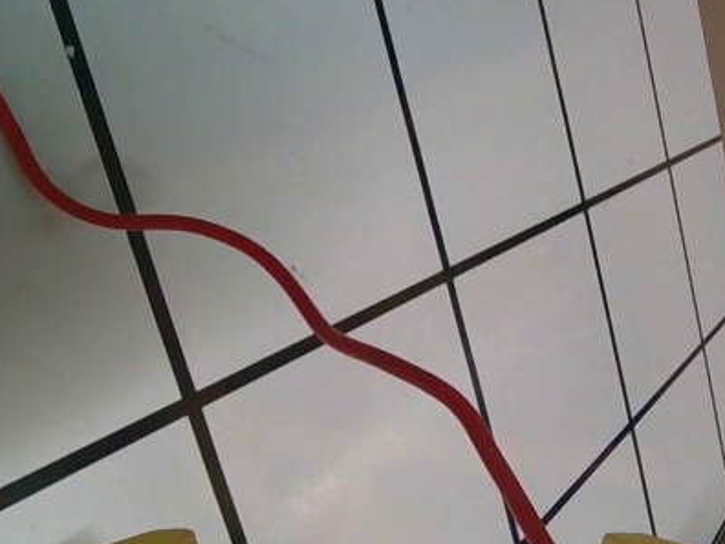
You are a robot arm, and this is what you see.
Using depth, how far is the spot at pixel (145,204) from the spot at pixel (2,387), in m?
0.047
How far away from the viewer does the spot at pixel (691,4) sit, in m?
0.415
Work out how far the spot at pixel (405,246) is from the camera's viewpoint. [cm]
21.8
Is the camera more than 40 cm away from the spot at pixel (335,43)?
No
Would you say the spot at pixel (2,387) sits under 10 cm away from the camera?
No
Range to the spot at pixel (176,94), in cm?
16.7
